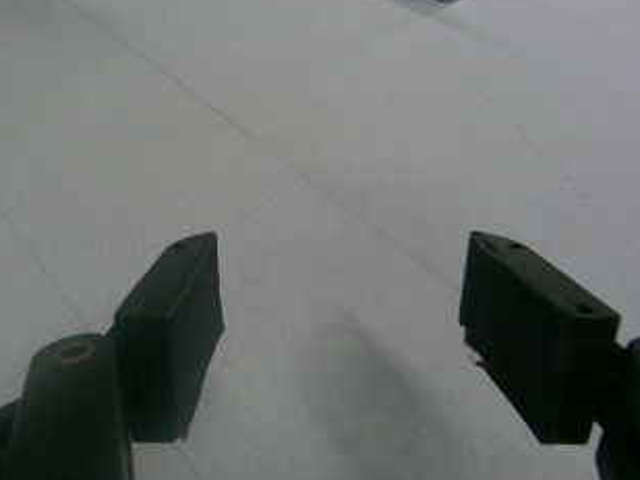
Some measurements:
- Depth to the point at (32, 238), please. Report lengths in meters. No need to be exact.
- It's roughly 0.16 m from the lens.
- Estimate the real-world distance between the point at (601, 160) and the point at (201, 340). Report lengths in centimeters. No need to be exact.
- 18 cm or so.
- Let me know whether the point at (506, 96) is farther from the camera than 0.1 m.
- yes
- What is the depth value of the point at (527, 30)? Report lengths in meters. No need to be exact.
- I'd say 0.25 m.
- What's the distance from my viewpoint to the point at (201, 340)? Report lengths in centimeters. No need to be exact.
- I'd say 9 cm.
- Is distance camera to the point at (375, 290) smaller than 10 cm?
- no
